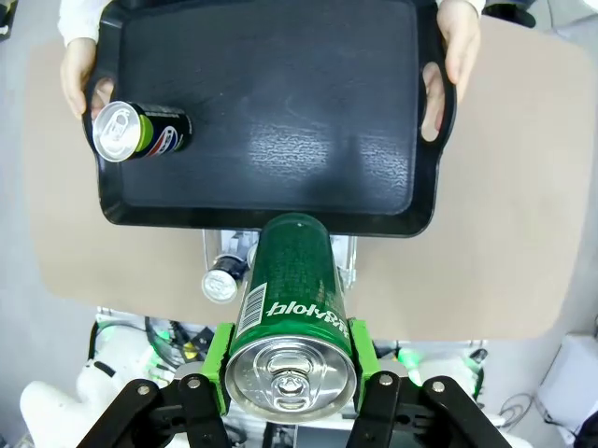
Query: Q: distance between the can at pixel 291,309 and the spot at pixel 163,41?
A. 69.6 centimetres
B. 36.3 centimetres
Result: B.
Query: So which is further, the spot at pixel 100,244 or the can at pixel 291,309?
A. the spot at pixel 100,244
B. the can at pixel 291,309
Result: A.
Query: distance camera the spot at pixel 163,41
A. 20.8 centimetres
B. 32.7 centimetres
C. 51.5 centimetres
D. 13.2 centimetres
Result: B.
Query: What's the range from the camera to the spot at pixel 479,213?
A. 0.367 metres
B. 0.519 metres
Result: B.
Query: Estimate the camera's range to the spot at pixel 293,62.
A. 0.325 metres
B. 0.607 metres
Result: A.
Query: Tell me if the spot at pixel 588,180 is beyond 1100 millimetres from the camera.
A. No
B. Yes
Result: A.
